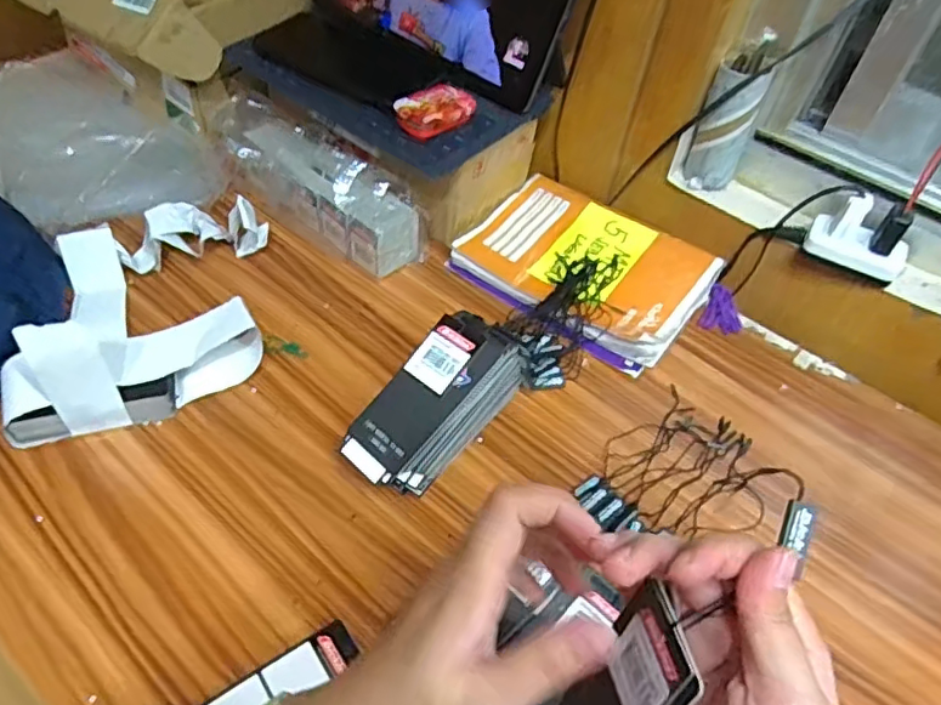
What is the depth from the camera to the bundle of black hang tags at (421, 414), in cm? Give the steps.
Opposite edges: (501, 327), (371, 481)
Physical size across the view ≈ 14.2 cm
Apparent size = √((501 - 371)² + (481 - 327)²) = 202 px
Focal length ≈ 680 px
Distance from the camera = focal length × physical size / apparent size = 680 × 14.2 / 202 = 47.8 cm
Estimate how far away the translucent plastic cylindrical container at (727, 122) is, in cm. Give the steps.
Opposite edges: (742, 75), (695, 190)
Physical size across the view ≈ 10.5 cm
Apparent size = √((742 - 695)² + (190 - 75)²) = 124 px
Distance from the camera = focal length × physical size / apparent size = 680 × 10.5 / 124 = 57.6 cm
